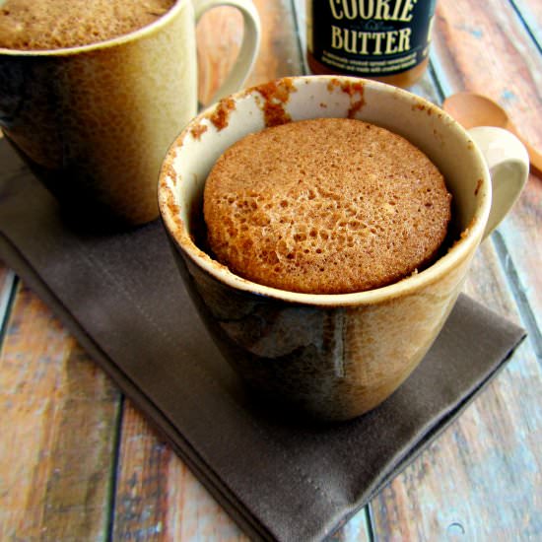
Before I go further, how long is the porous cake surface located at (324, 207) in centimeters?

7.4

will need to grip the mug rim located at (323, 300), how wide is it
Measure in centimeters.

8.9

